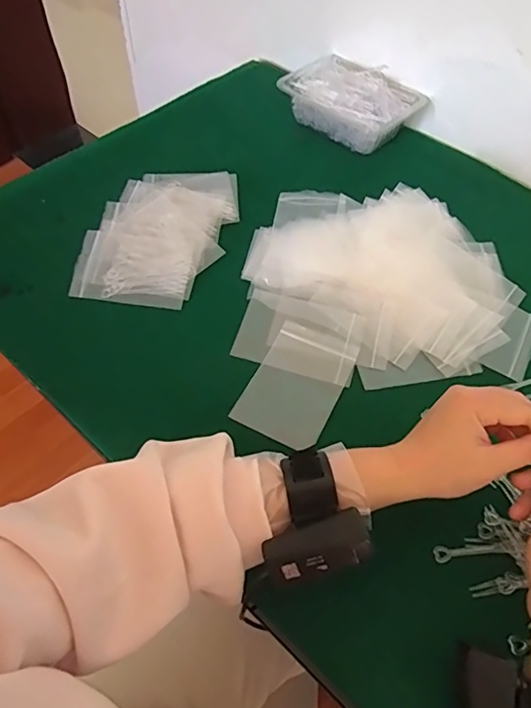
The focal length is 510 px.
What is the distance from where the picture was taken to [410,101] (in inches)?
26.63

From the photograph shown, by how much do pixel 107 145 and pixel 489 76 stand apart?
0.477 m

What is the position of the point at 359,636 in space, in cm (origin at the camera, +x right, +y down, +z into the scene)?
(7.2, 21.5, 38.7)

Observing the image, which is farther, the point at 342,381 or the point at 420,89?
the point at 420,89

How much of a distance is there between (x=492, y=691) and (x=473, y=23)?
2.230 feet

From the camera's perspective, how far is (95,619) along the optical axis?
11.98 inches

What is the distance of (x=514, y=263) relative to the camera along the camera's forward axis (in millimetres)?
589

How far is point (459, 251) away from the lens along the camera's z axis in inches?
22.00

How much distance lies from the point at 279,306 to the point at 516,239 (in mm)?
312

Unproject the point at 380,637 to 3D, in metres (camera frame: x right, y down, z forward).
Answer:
(0.087, 0.215, 0.387)

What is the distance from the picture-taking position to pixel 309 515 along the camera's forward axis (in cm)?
35.6

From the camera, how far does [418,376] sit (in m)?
0.496

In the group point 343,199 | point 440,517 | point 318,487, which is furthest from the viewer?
point 343,199

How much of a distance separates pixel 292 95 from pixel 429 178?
22.0 cm

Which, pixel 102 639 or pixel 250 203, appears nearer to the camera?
pixel 102 639

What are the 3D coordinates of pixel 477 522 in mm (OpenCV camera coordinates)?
(173, 138, 416)

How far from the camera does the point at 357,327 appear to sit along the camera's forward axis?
513 mm

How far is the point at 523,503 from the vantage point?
37.9 cm

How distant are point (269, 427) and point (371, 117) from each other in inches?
17.33

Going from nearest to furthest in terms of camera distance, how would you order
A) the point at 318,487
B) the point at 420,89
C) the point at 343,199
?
1. the point at 318,487
2. the point at 343,199
3. the point at 420,89

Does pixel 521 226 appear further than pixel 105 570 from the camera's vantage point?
Yes

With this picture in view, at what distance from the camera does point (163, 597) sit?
331mm

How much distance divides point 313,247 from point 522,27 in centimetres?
34.3
